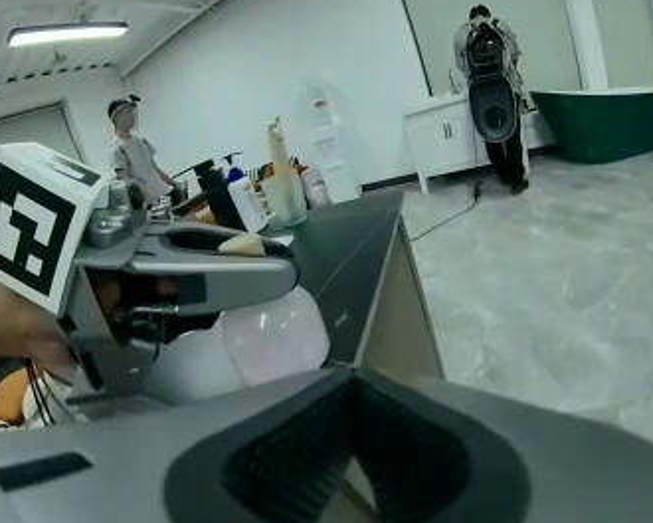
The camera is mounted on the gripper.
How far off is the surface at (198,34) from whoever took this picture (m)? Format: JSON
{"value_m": 2.83}

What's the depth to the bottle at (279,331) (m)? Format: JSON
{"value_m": 0.20}

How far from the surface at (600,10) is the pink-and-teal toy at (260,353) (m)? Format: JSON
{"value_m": null}

